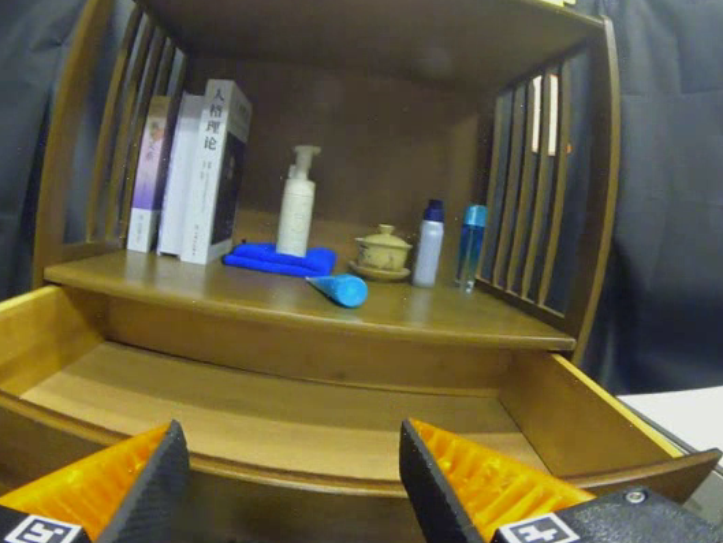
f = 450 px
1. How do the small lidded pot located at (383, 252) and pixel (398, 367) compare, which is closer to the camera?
Pixel (398, 367)
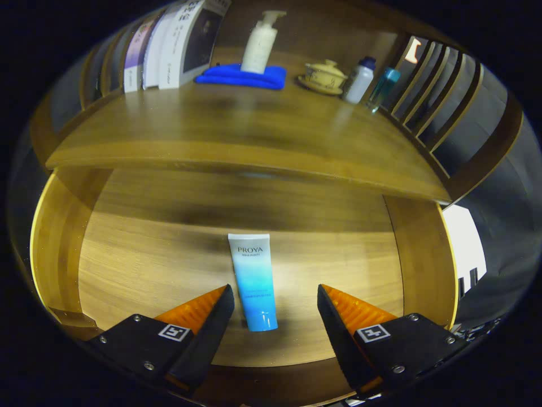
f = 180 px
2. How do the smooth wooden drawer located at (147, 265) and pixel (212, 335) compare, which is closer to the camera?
Pixel (212, 335)
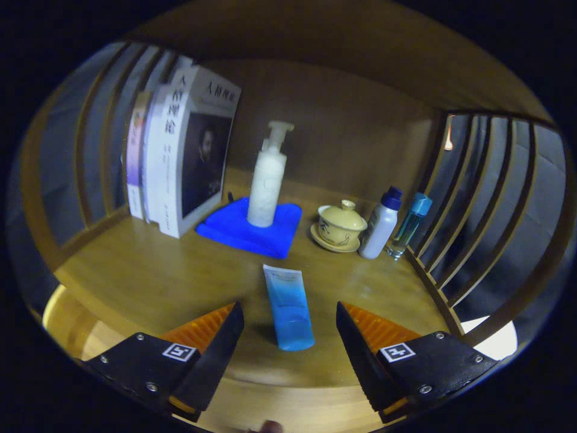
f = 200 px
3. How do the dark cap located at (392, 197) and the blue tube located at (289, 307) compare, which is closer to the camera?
The blue tube
